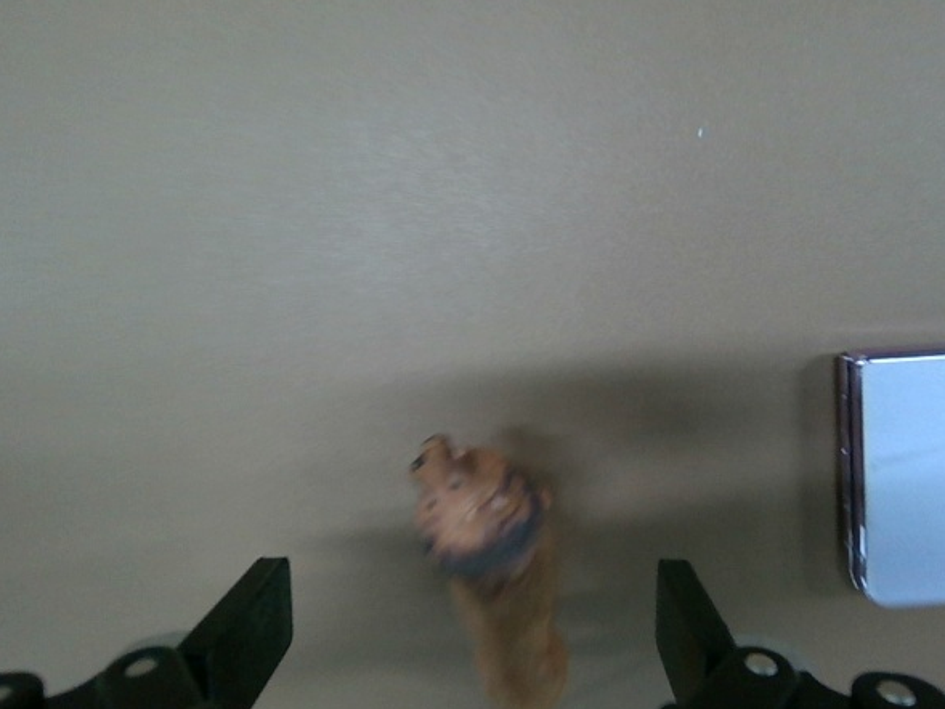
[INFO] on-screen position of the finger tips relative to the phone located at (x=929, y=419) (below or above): Below.
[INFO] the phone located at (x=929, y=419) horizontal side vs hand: Right.
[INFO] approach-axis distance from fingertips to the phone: 0.046 m.
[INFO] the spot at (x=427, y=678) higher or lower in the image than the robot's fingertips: Lower.
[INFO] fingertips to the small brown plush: Right by 0.001 m, up by 0.013 m and forward by 0.006 m.
